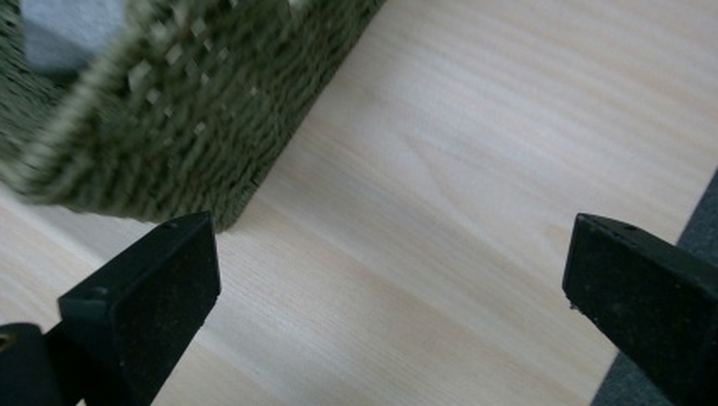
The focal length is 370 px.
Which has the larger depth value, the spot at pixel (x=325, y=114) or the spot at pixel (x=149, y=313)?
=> the spot at pixel (x=325, y=114)
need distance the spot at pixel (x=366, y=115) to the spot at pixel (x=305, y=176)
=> 4.7 cm
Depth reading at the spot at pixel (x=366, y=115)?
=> 20.1 cm
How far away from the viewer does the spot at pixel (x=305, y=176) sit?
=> 20.0 cm
